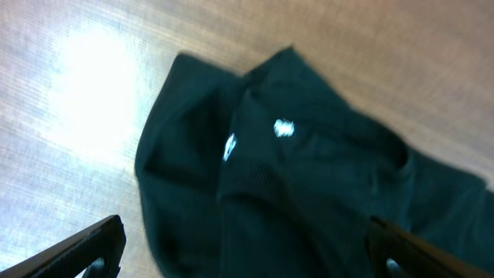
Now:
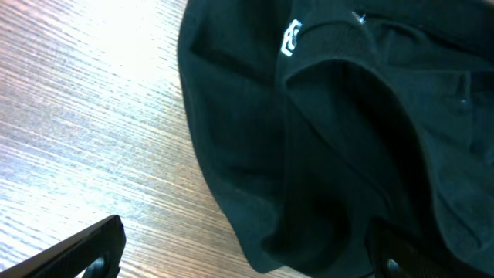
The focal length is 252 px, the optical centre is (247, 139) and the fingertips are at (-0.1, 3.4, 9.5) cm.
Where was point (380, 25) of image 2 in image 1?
[307, 129]
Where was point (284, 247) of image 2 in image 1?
out of view
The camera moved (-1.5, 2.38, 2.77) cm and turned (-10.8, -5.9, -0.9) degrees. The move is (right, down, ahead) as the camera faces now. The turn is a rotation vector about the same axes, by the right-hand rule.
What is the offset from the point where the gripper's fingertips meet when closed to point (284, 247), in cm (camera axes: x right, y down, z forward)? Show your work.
Match in image 1: out of view, so can't triangulate
Depth by eye ≈ 16.8 cm
Right of the camera = (x - centre x) · depth / focal length = (284 - 247) · 16.8 / 252 = 2.5 cm
Down from the camera = (y - centre y) · depth / focal length = (247 - 139) · 16.8 / 252 = 7.2 cm
From the fingertips = (right, down, depth) - fingertips = (2.5, 7.2, 16.8) - (-0.1, 3.4, 9.5) = (2.6, 3.8, 7.3) cm
Would closing now pinch that exact spot? no
